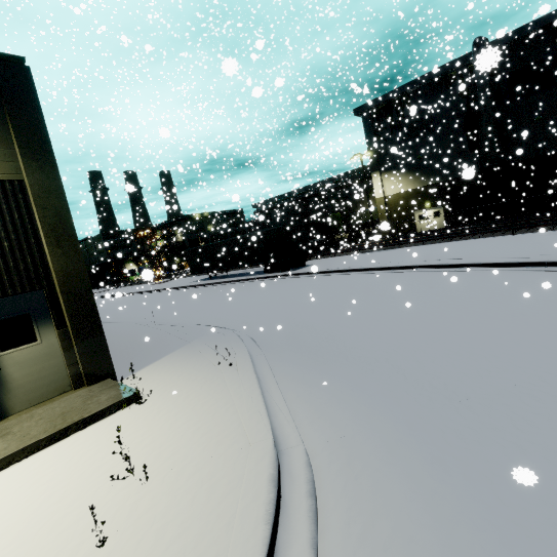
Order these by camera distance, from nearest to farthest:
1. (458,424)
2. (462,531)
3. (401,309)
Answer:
(462,531) < (458,424) < (401,309)

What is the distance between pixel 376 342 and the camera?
813 cm

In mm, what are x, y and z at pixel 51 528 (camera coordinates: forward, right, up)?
(3618, -2618, -2892)

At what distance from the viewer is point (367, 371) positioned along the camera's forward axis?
21.8 feet

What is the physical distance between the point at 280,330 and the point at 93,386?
18.2ft

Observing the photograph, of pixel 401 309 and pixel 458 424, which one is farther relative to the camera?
pixel 401 309

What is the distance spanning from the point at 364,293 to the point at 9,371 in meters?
11.7

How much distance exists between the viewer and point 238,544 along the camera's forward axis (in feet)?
9.81

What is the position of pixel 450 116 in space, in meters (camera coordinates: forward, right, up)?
(34.30, 17.29, 16.30)

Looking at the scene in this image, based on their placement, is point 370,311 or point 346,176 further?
point 346,176

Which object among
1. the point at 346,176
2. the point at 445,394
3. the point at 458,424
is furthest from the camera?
the point at 346,176

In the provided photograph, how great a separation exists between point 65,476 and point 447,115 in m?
40.9

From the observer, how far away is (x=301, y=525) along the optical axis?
3.33 meters

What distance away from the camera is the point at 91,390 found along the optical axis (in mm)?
7341

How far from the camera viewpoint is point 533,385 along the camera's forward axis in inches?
203

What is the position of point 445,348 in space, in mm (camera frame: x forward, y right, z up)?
(7031, 3465, -1470)

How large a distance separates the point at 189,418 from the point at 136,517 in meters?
2.04

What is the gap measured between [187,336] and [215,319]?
3.45m

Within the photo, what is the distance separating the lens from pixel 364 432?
4.75m

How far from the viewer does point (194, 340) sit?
10719mm

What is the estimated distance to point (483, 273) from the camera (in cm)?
1302

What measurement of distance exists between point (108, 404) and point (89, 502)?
8.60 ft

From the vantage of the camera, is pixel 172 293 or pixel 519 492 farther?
pixel 172 293
